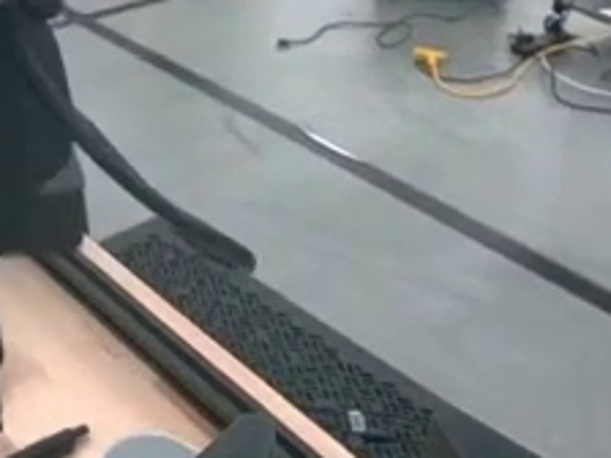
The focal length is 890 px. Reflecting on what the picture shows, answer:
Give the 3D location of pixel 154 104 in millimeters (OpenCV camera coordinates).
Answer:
(-482, -389, 2828)

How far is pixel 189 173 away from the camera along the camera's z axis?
8.141 ft

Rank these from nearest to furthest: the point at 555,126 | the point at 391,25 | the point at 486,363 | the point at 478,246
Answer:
the point at 486,363, the point at 478,246, the point at 555,126, the point at 391,25

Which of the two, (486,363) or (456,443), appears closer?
(456,443)

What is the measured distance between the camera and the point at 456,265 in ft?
7.00

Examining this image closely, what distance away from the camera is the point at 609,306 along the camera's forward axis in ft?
6.61

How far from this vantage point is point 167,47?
323.4cm

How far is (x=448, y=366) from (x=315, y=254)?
1.575 feet

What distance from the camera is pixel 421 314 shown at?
1965 mm

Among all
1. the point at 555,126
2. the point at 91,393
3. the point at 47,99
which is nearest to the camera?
the point at 47,99

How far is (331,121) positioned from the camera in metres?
2.76

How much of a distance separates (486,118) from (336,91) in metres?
0.49

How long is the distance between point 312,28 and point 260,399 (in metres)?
3.04

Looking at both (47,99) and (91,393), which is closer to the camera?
(47,99)

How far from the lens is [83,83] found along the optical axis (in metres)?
2.95

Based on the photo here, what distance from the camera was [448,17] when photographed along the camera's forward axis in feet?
11.55

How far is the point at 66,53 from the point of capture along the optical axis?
3.16 meters

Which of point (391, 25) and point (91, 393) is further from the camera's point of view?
point (391, 25)

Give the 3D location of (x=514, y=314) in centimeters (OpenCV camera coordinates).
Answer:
(45.8, 19.2, 197.4)

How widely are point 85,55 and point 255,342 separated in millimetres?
2414

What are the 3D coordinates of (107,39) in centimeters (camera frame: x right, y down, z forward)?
(-72.7, -69.0, 327.3)

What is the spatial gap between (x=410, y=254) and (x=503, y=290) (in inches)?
9.50

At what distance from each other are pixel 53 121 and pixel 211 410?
0.838 feet
